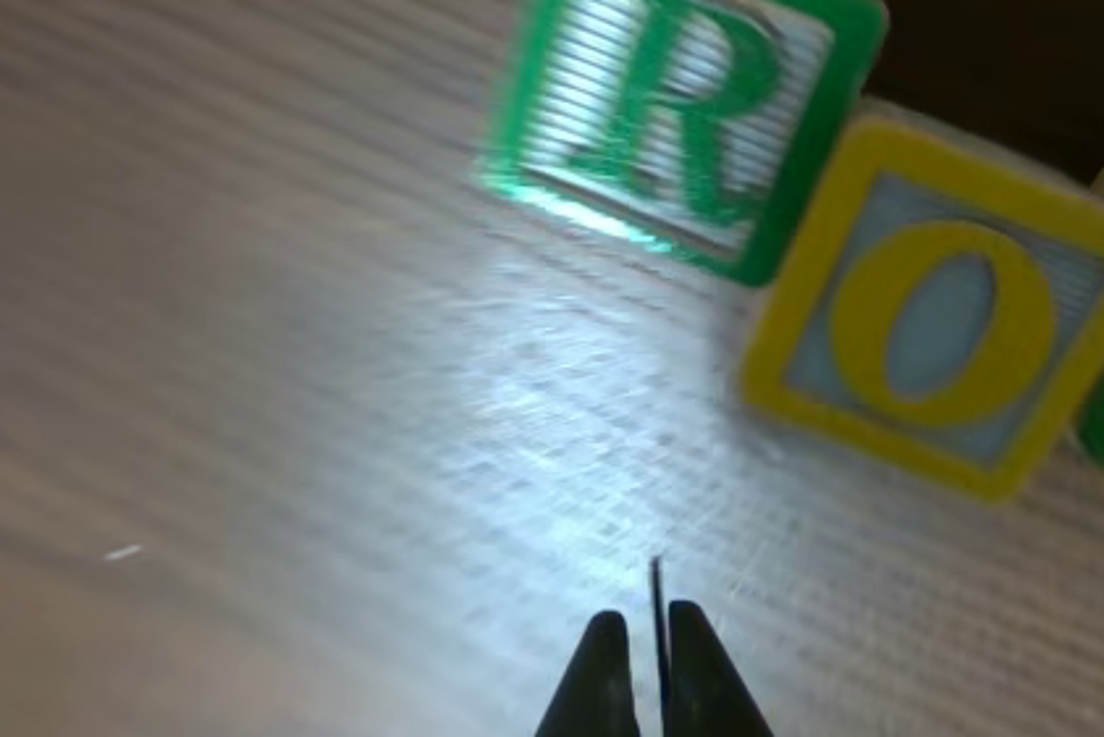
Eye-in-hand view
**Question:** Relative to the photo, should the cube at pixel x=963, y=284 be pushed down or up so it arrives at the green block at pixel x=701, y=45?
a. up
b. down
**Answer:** a

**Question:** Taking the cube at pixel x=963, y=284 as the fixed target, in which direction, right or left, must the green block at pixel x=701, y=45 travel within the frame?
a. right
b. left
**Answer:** a

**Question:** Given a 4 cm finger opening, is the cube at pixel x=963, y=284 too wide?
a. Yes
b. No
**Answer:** b

